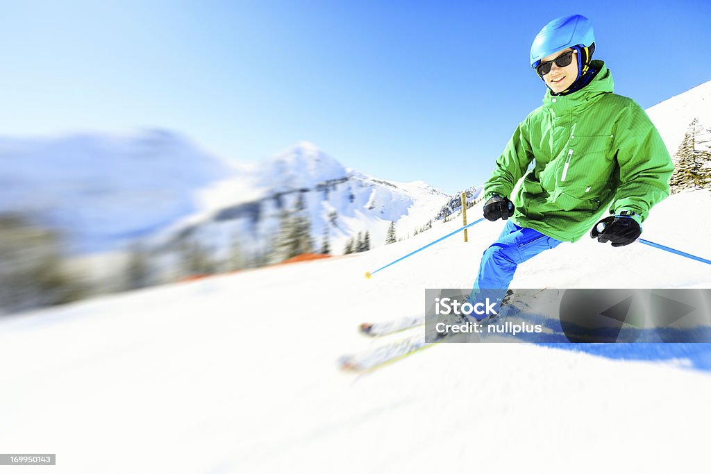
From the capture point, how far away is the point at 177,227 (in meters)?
4.91

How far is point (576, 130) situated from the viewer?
178 cm

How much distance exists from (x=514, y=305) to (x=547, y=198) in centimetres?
96

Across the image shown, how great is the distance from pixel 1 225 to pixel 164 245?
1.68 meters

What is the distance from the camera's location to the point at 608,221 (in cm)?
160

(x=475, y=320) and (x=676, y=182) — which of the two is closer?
(x=475, y=320)

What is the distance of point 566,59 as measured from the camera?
5.47 ft

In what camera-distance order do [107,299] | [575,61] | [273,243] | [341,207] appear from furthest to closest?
[341,207], [273,243], [107,299], [575,61]

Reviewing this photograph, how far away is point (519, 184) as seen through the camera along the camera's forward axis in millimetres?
2240

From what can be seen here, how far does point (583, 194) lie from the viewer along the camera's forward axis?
1.84 metres

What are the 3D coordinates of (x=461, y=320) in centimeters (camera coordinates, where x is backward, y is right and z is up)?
(-210, 79, -62)

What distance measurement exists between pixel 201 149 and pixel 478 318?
19.5ft

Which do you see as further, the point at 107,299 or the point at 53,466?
the point at 107,299

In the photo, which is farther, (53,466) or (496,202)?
(496,202)

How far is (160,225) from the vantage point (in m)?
4.66

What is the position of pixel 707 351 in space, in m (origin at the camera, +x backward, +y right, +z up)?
(-1.54, 1.93, -0.63)

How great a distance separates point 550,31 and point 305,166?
8.19 metres

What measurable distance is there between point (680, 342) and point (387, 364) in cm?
171

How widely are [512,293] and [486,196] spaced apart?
3.46 ft

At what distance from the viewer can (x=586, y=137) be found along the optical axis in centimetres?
175

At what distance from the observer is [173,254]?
459 cm

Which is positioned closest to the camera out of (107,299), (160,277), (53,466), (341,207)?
(53,466)

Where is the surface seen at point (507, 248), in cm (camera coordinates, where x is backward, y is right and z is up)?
(-201, 108, -8)
